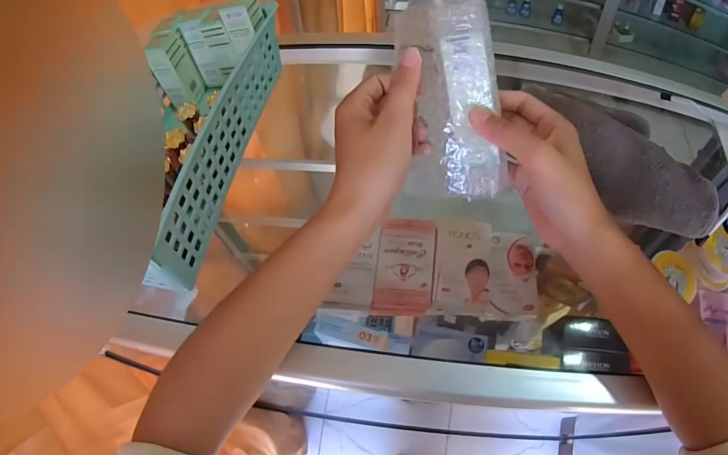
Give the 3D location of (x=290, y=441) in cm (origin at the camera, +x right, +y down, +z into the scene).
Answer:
(-21.8, 61.0, 110.8)

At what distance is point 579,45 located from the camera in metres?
1.631

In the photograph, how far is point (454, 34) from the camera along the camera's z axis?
0.863 ft

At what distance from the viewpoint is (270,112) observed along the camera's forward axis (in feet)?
3.288

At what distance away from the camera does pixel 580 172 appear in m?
0.250

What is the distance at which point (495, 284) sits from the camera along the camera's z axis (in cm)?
51.3

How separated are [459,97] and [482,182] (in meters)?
0.061

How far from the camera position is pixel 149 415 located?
0.243 meters

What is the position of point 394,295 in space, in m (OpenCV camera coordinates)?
(0.037, 0.082, 0.514)

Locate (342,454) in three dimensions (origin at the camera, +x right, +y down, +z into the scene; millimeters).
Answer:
(-71, 679, 1157)

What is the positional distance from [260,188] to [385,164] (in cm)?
77.3

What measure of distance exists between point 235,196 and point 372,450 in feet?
2.708

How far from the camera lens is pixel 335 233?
0.268m

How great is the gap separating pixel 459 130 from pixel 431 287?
0.271 metres

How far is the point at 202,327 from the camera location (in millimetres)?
261

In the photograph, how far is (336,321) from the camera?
0.368 meters
